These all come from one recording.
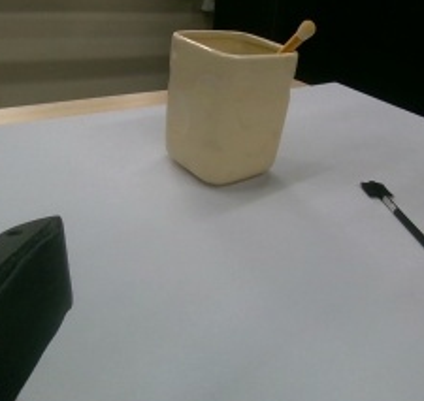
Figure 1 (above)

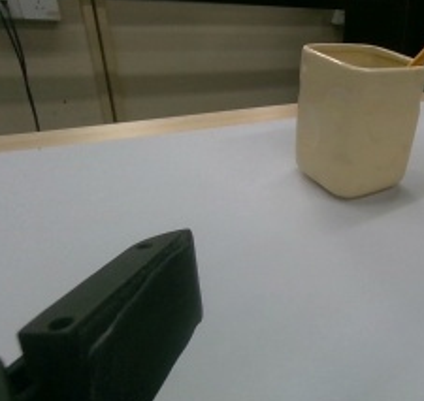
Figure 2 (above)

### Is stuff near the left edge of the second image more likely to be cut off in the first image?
Yes.

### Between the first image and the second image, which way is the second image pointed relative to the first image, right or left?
Left.

